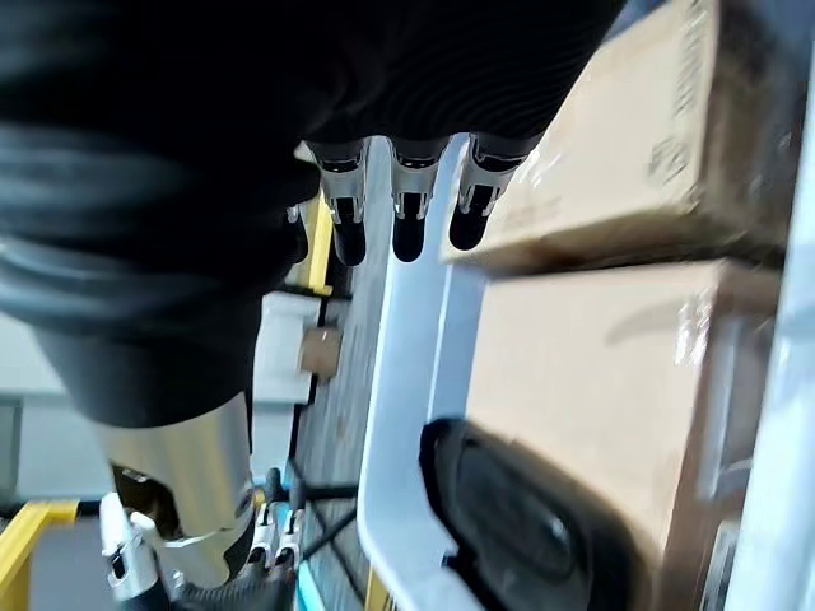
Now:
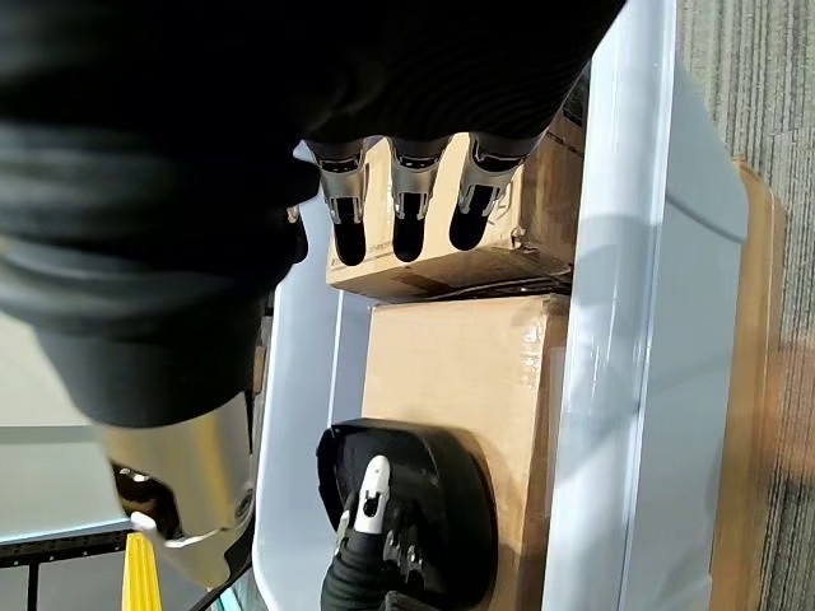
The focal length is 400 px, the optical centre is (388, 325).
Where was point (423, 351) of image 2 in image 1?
[549, 326]
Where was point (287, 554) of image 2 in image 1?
[393, 520]
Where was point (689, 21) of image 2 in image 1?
out of view
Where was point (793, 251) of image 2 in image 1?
out of view
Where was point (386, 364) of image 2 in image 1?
[502, 340]
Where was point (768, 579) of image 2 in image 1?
out of view
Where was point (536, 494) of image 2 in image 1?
[694, 475]
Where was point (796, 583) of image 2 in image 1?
out of view
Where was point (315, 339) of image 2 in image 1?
[421, 314]
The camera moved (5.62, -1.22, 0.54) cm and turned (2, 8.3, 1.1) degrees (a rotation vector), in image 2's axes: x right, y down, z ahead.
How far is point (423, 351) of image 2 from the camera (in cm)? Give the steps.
In image 1: (549, 326)
Lens distortion: small
Without the rotation = (549, 326) rotated by (-2, -8.3, -1.1) degrees = (485, 337)
Disparity in x = 485 - 423 = 62 px
Pixels from centre = 485 - 388 = 97 px
Depth = (focal length * move right - pixels from centre * move ahead) / disparity = (400 * 5.62 - 97 * 0.54) / 62 = (2248 - 52.38) / 62 = 2195.62 / 62 = 35.4 cm
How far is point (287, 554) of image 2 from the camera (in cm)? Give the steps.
In image 1: (393, 520)
Lens distortion: small
Without the rotation = (393, 520) rotated by (-2, -8.3, -1.1) degrees = (338, 540)
Disparity in x = 338 - 287 = 51 px
Pixels from centre = 338 - 388 = -50 px
Depth = (focal length * move right - pixels from centre * move ahead) / disparity = (400 * 5.62 - (-50) * 0.54) / 51 = (2248 - (-27)) / 51 = 2275 / 51 = 44.6 cm
